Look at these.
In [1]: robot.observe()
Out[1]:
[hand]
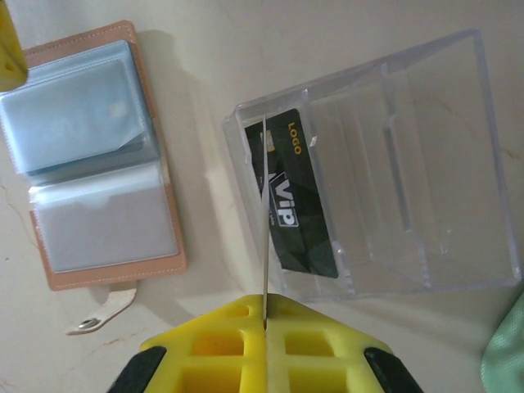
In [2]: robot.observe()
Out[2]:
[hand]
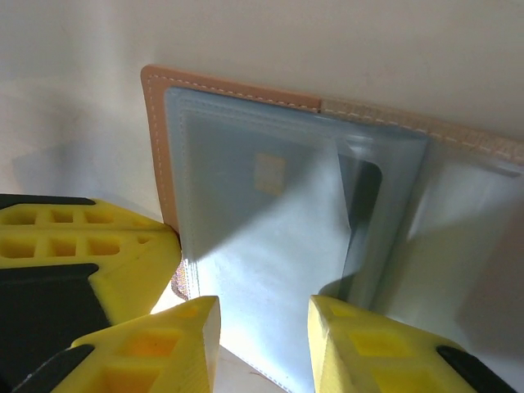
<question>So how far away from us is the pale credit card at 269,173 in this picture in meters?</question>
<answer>Approximately 0.081 m</answer>
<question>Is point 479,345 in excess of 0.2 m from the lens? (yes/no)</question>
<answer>No</answer>
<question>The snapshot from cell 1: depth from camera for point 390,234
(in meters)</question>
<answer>Approximately 0.195 m</answer>
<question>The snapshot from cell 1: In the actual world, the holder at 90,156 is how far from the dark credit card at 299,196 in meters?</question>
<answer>Approximately 0.134 m</answer>
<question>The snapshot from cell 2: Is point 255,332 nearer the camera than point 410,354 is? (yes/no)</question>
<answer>No</answer>
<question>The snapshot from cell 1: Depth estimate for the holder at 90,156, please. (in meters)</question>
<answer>Approximately 0.200 m</answer>
